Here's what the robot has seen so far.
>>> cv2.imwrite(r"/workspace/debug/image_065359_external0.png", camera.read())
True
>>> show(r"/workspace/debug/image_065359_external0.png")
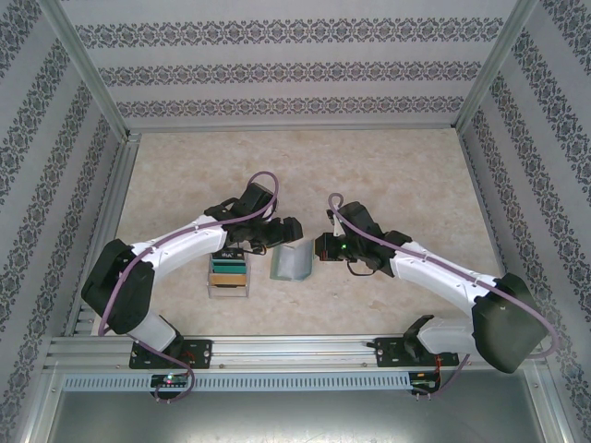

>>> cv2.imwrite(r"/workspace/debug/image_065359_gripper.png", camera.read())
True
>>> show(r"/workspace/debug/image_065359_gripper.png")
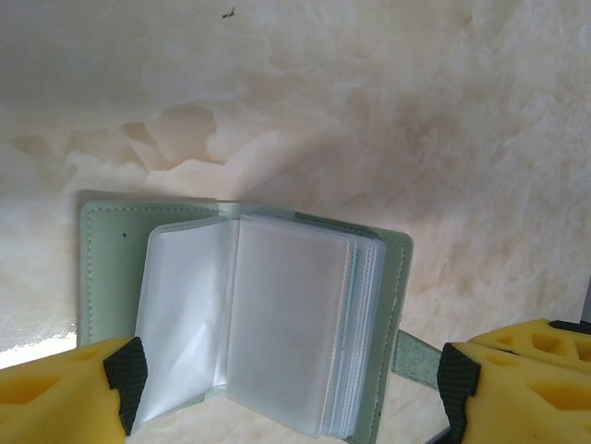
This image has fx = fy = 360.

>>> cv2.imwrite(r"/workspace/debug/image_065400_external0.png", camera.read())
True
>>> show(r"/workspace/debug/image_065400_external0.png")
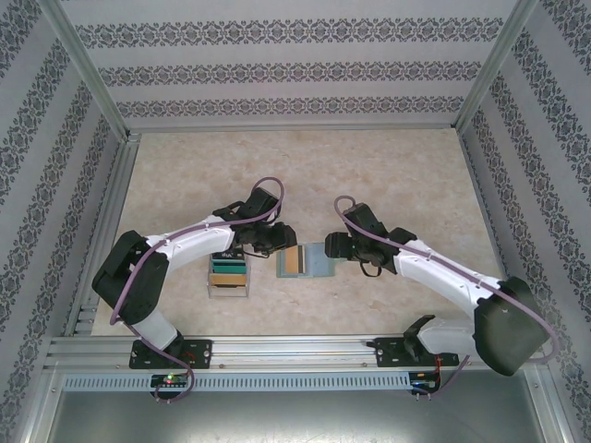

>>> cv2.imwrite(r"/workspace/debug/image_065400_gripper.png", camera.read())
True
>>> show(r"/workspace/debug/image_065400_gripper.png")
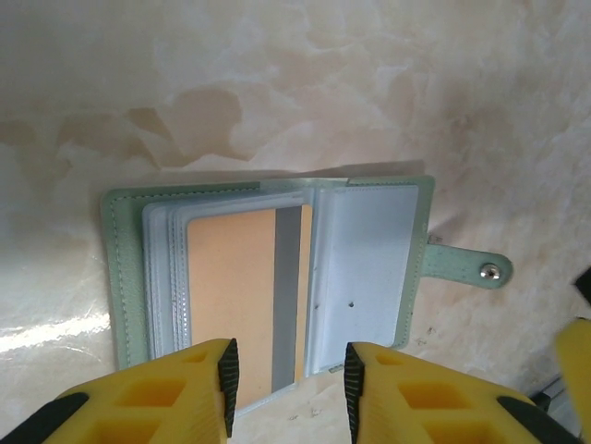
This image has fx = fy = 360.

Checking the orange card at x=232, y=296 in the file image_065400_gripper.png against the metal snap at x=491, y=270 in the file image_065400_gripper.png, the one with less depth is the orange card.
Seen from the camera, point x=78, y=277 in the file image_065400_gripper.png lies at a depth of 4.7 inches.
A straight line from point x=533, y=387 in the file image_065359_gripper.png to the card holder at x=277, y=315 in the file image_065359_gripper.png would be 4.1 inches long.
